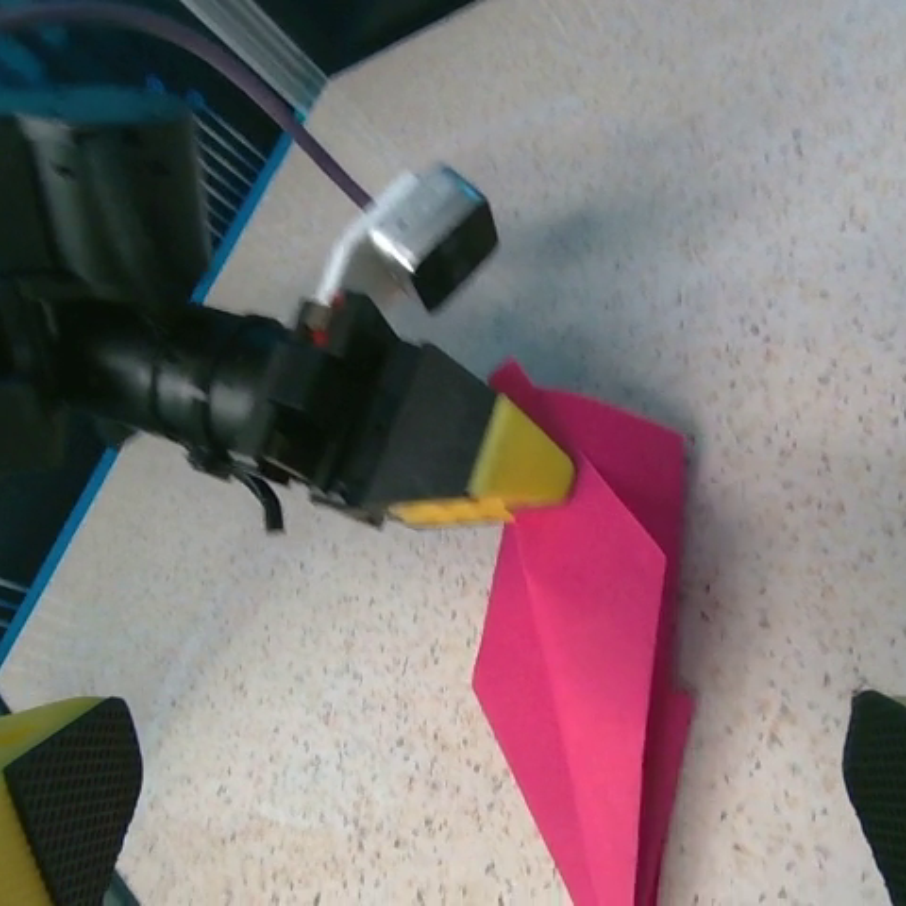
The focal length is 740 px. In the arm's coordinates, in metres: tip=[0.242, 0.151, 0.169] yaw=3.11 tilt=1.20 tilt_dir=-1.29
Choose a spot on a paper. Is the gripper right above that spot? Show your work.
Paper: pixel (586, 712)
Where the gripper would land: (866, 868)
Offset right in the picture ~ -0.069 m
Offset up in the picture ~ 0.049 m
Picture right, in the arm's axes = (cos(yaw), sin(yaw)) = (cos(3.11), sin(3.11)) = (-1.000, 0.032)
Picture up, in the arm's axes = (-sin(yaw), cos(yaw)) = (-0.032, -1.000)
Move = offset right * picture right + offset up * picture up = -0.069 * (-1.000, 0.032) + 0.049 * (-0.032, -1.000) = (0.067, -0.051) m
New position = tip + move = (0.242, 0.151) + (0.067, -0.051) = (0.309, 0.100) m
Length of the move = sqrt(0.067**2 + (-0.051)**2) = 0.084 m
Lined up (within 0.02 m)? 0.084 >= 0.02, so no
